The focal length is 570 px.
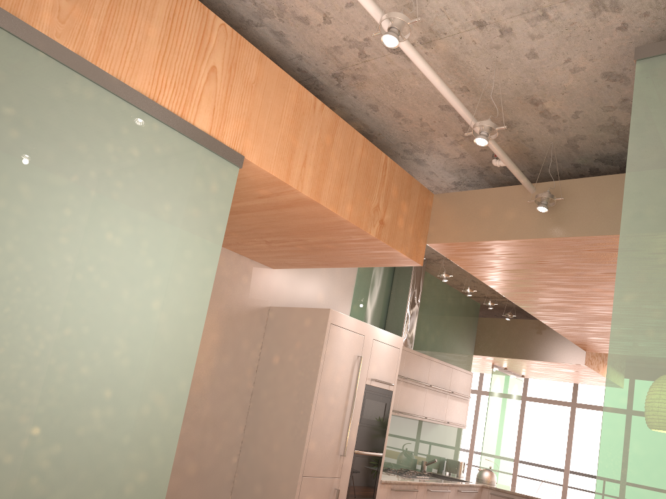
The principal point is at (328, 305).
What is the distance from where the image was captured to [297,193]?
3.27 m

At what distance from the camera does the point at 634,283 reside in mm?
2345

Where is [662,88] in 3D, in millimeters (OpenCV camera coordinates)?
(1439, -937, 2475)

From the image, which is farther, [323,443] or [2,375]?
[323,443]

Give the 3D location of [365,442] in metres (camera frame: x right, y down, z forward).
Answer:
(0.34, 1.25, 5.24)

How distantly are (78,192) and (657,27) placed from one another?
2.62 m

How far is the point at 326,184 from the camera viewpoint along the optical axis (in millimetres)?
3405

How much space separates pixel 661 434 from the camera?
7.06 feet

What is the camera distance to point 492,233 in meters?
3.99

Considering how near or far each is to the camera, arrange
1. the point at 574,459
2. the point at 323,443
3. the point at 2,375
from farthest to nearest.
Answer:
1. the point at 574,459
2. the point at 323,443
3. the point at 2,375

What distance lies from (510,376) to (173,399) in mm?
7994

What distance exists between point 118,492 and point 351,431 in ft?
9.46

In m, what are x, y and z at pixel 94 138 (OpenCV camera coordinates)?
(-0.94, -0.67, 2.30)

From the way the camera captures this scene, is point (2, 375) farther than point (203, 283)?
No

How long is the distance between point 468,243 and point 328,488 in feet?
7.70

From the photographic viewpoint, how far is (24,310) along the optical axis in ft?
6.94

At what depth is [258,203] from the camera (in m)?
3.57

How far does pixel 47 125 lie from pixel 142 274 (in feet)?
2.23

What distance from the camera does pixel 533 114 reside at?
3.45m

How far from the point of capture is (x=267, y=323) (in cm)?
523

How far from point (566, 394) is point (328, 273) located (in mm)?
7905

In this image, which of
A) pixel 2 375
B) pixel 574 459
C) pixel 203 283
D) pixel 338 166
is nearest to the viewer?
pixel 2 375
